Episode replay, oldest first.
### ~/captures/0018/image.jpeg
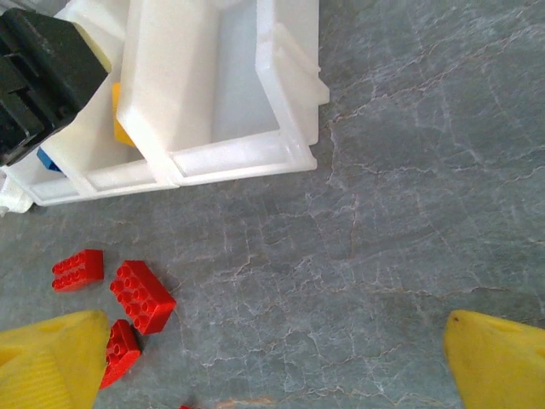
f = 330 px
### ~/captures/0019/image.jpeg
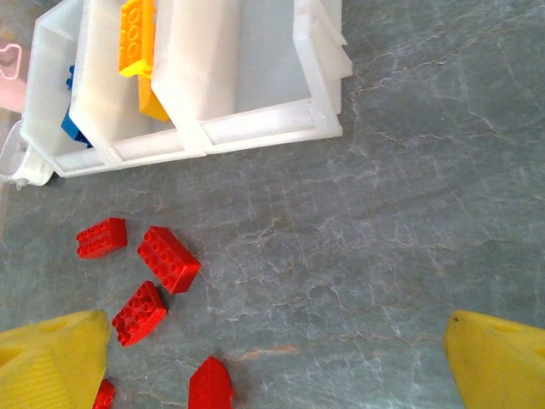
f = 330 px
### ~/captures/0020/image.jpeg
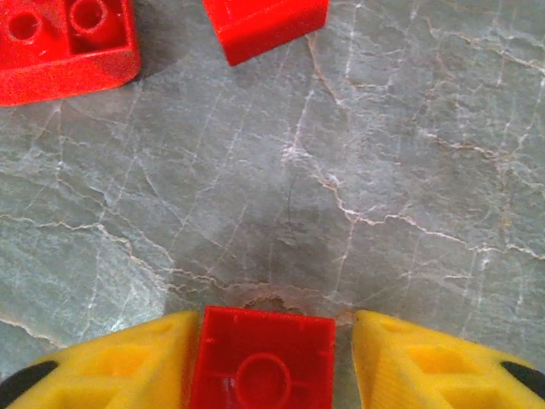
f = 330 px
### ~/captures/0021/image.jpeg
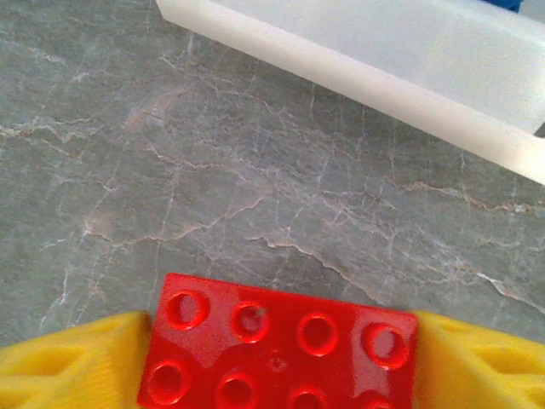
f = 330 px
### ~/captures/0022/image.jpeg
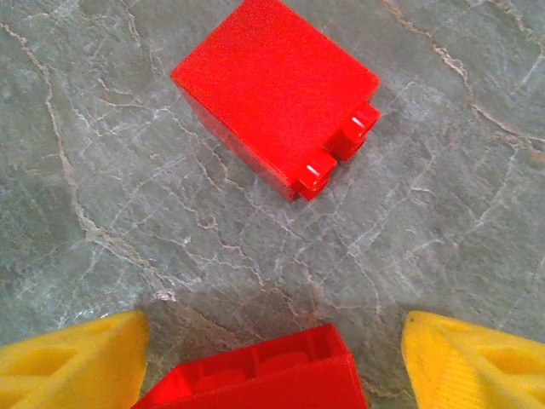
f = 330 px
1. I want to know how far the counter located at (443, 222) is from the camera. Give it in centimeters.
9.9 cm
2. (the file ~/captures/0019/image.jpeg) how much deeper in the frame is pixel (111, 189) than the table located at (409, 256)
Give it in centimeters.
18.8 cm
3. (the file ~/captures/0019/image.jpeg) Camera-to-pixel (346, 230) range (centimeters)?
23.4 cm
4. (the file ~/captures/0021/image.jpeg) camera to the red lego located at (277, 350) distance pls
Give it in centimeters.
7.7 cm
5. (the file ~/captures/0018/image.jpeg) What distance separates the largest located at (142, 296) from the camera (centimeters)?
27.7 cm
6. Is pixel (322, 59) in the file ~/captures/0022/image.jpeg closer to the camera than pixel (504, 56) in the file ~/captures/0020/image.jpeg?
Yes
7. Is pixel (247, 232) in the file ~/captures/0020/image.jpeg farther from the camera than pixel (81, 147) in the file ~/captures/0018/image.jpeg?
No
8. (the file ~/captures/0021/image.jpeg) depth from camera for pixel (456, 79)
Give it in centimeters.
7.3 cm
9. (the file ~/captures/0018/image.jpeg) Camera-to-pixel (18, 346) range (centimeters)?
7.0 cm
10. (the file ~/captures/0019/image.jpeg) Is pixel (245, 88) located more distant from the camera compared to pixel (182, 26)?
Yes
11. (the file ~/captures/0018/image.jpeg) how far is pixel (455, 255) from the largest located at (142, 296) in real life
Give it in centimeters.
23.6 cm
